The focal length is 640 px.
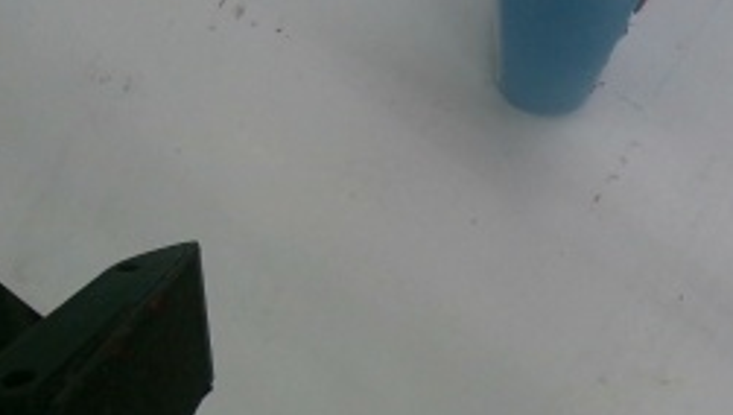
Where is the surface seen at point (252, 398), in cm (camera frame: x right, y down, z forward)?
(-5.5, 9.3, 31.2)

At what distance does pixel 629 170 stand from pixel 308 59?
6.34 inches

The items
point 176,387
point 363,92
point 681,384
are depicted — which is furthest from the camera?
point 363,92

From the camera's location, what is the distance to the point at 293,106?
0.32m

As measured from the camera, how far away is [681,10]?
0.28m

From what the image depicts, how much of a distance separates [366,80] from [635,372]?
184 mm

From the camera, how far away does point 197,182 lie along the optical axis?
0.33m

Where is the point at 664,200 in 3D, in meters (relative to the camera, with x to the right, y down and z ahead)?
(0.134, -0.003, 0.275)

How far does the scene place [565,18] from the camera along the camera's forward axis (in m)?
0.17

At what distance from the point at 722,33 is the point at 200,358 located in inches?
10.90

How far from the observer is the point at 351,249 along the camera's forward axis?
0.31 metres

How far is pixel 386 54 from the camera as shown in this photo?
1.008 ft

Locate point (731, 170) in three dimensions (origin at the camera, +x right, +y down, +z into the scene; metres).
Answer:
(0.163, -0.017, 0.269)

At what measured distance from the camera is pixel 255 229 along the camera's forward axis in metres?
0.32

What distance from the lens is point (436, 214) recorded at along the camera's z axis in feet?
0.98

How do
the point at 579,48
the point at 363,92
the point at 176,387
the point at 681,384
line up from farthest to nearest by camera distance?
the point at 363,92 > the point at 681,384 > the point at 579,48 > the point at 176,387

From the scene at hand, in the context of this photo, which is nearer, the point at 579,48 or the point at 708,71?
the point at 579,48

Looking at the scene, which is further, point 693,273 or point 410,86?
point 410,86

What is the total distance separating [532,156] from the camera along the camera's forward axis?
0.29m

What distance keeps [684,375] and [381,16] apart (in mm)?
218

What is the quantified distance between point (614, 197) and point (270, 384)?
7.31 inches

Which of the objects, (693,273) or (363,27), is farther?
(363,27)

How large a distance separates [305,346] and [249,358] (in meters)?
0.03
